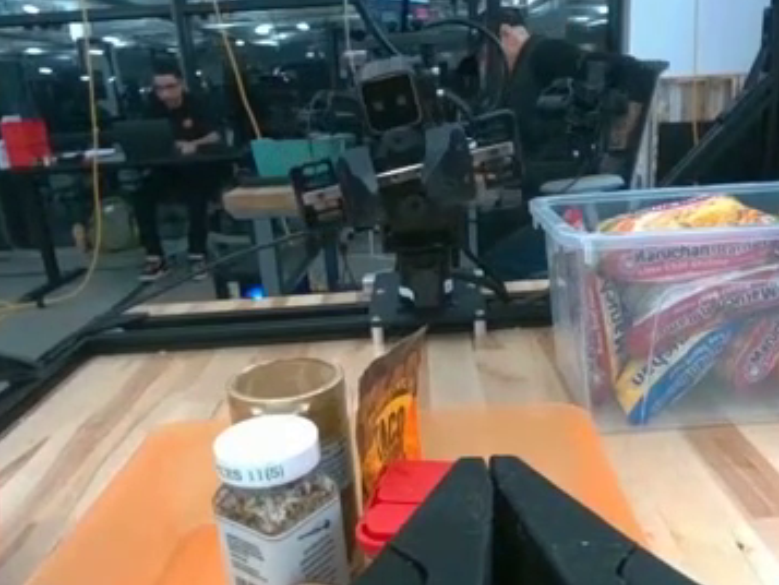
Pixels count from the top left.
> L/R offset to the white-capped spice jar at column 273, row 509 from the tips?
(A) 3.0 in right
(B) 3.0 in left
(B)
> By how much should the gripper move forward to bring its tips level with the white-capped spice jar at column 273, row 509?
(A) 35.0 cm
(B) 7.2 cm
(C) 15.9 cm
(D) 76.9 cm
(C)
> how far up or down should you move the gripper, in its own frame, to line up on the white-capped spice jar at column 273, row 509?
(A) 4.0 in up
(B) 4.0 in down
(B)
